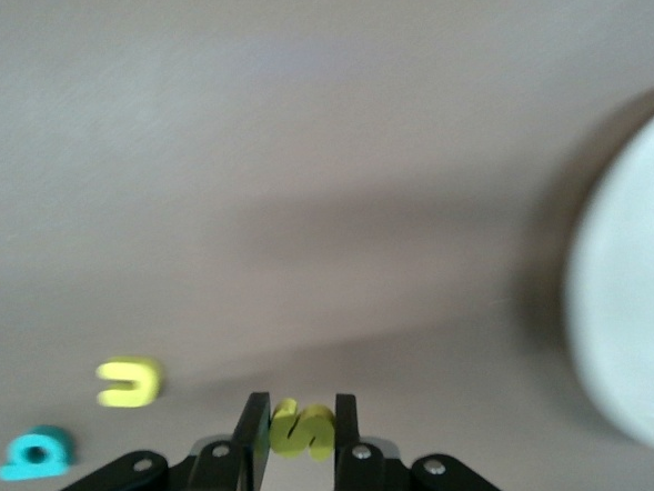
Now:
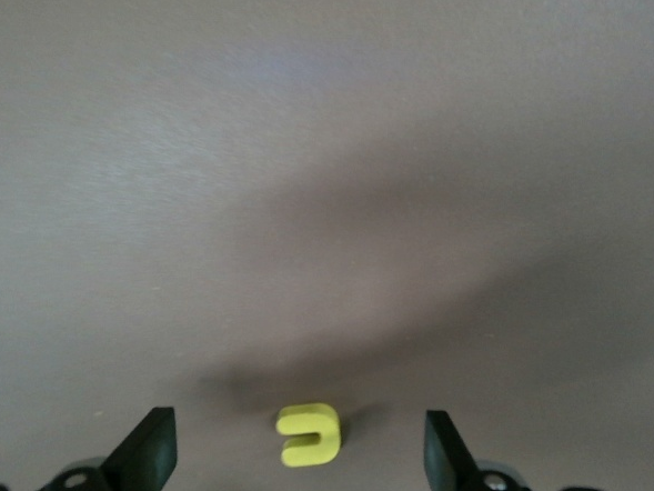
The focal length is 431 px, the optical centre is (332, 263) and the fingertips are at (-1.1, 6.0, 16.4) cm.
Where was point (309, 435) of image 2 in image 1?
[129, 382]
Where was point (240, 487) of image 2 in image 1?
[65, 417]
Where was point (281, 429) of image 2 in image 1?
[105, 373]
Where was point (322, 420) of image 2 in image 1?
[144, 371]
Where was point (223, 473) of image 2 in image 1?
[52, 404]
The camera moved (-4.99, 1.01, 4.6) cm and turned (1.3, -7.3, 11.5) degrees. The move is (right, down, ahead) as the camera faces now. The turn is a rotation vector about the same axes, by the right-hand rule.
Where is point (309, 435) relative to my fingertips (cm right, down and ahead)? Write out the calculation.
Match in image 1: (129, 382)
Lens distortion: small
Without the rotation = (129, 382) rotated by (-1.3, 7.3, -11.5) degrees = (218, 418)
Shift in x = 218 − 309 = -91 px
Pixels from centre = 218 − 332 = -114 px
Depth = (focal length × move right − pixels from centre × move ahead) ÷ shift = (431 × (-4.99) − (-114) × 4.6) ÷ (-91) = (-2150.69 − (-524.4)) ÷ (-91) = -1626.29 ÷ (-91) = 17.9 cm
Right of the camera = (x − centre x) × depth ÷ focal length = (309 − 332) × 17.9 ÷ 431 = -1.0 cm
Down from the camera = (y − centre y) × depth ÷ focal length = (435 − 263) × 17.9 ÷ 431 = 7.1 cm
Offset = (right, down, depth) − fingertips = (-1.0, 7.1, 17.9) − (-1.1, 6.0, 16.4) = (0.1, 1.1, 1.5) cm
Between the fingers? maybe
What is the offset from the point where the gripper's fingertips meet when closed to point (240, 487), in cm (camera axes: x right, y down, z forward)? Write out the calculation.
Match in image 1: (65, 417)
Lens distortion: small
Without the rotation = (65, 417) rotated by (-1.3, 7.3, -11.5) degrees = (167, 461)
Shift in x = 167 − 240 = -73 px
Pixels from centre = 167 − 332 = -165 px
Depth = (focal length × move right − pixels from centre × move ahead) ÷ shift = (431 × (-4.99) − (-165) × 4.6) ÷ (-73) = (-2150.69 − (-759)) ÷ (-73) = -1391.69 ÷ (-73) = 19.1 cm
Right of the camera = (x − centre x) × depth ÷ focal length = (240 − 332) × 19.1 ÷ 431 = -4.1 cm
Down from the camera = (y − centre y) × depth ÷ focal length = (487 − 263) × 19.1 ÷ 431 = 9.9 cm
Offset = (right, down, depth) − fingertips = (-4.1, 9.9, 19.1) − (-1.1, 6.0, 16.4) = (-3.0, 3.9, 2.7) cm
Between the fingers? no
